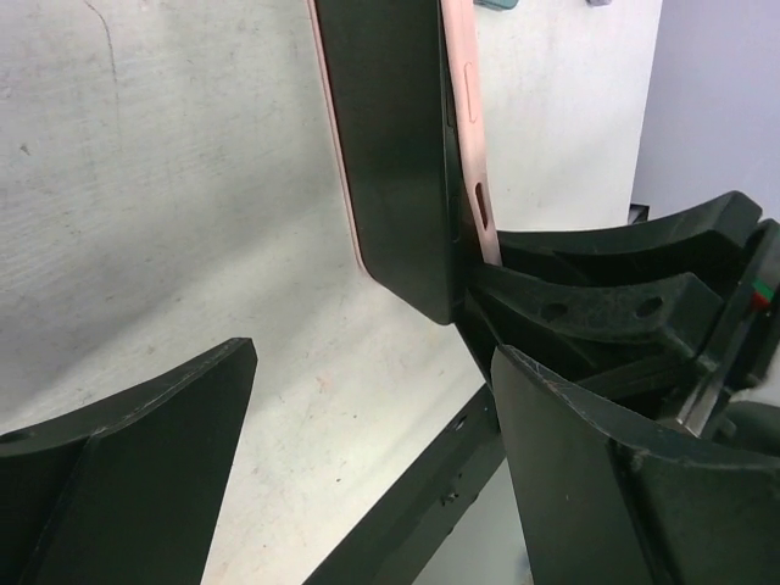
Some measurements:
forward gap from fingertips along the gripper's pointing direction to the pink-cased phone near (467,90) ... 6.8 cm
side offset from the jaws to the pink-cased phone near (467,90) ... 3.0 cm right
